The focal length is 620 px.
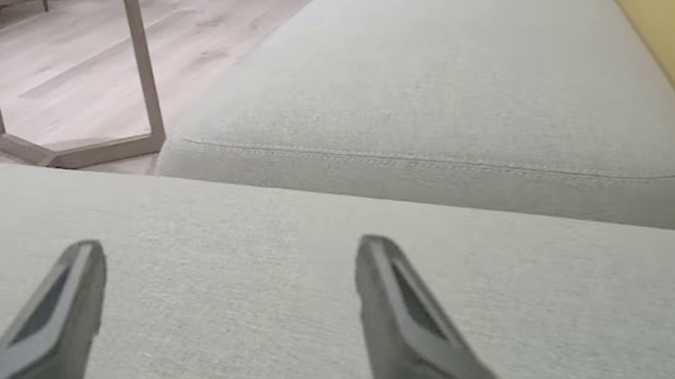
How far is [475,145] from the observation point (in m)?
0.621

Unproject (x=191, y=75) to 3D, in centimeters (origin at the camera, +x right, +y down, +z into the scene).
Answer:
(-47.6, -37.6, 199.7)

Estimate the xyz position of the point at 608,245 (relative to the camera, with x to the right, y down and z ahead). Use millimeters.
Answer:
(161, 34, 408)

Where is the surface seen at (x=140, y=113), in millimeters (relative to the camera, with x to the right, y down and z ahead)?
(-556, -220, 1707)

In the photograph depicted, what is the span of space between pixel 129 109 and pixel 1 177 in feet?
4.176

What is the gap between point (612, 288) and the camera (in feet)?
1.180

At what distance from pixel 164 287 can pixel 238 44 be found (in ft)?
6.736

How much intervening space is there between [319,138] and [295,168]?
0.040m

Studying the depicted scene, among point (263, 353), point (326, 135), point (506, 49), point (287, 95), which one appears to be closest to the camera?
point (263, 353)

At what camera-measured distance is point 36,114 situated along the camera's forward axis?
170.5 centimetres

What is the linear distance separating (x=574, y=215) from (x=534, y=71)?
215 millimetres

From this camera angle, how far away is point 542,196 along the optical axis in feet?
1.962

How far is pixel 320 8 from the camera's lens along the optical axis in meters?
1.097

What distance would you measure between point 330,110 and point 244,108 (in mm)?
99

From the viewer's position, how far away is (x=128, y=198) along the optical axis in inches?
18.17

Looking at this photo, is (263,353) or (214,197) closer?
(263,353)

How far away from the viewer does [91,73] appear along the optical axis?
2.033m

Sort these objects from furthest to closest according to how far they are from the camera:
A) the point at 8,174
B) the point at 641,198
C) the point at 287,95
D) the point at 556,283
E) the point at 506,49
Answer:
the point at 506,49 → the point at 287,95 → the point at 641,198 → the point at 8,174 → the point at 556,283

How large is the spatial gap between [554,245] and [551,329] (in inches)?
3.61

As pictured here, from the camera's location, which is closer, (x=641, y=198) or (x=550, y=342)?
(x=550, y=342)

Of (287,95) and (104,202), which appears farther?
(287,95)

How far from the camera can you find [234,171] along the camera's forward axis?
65.3 centimetres

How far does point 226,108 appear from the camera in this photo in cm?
70.8
